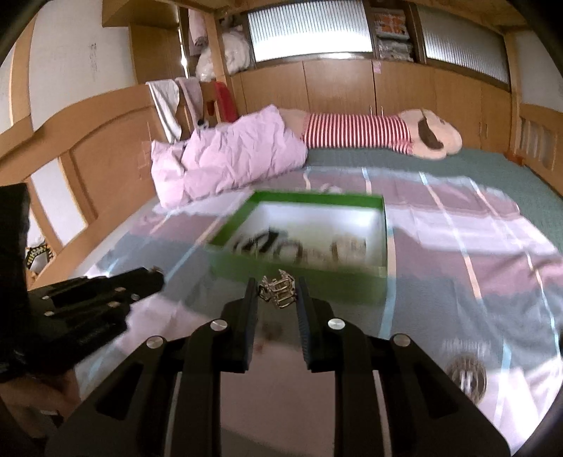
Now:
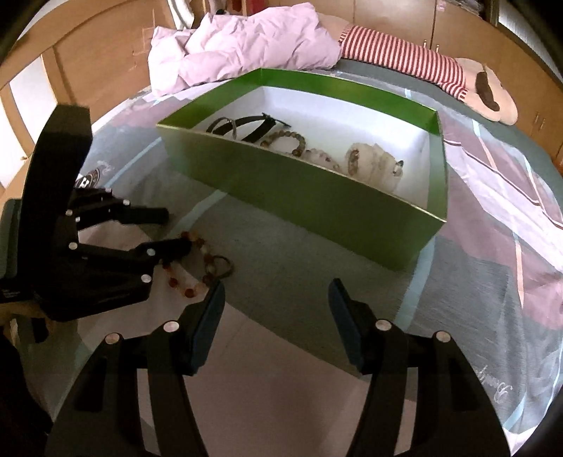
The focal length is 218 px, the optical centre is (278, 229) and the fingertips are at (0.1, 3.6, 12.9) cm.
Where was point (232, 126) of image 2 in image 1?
[253, 242]
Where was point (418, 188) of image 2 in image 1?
[378, 254]
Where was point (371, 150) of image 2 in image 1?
[344, 241]
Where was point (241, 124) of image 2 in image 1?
[258, 239]
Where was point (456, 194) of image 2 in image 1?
[408, 245]
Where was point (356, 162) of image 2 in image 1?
[336, 251]
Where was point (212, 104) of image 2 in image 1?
[232, 226]
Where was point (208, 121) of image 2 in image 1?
[234, 238]
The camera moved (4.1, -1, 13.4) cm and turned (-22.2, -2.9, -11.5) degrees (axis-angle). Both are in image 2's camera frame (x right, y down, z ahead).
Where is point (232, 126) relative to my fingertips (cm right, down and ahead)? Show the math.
Same point in image 1: (253, 242)
Lens distortion: too large to triangulate
Estimated depth ≈ 22.4 cm
Right of the camera ≈ -5.2 cm
Down from the camera ≈ -11.7 cm
From the fingertips = (right, down, depth) − fingertips = (-5.2, -11.7, 22.4) − (0.1, 3.6, 12.9) = (-5.3, -15.3, 9.5) cm
Is that point where the fingertips would close? no
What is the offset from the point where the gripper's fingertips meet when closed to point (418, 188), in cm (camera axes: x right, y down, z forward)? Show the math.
Same point in image 1: (378, 254)
Lens distortion: too large to triangulate
Estimated depth ≈ 17.8 cm
Right of the camera ≈ 13.8 cm
Down from the camera ≈ -4.0 cm
From the fingertips = (right, down, depth) − fingertips = (13.8, -4.0, 17.8) − (0.1, 3.6, 12.9) = (13.7, -7.6, 4.9) cm
Is that point where the fingertips would close? no
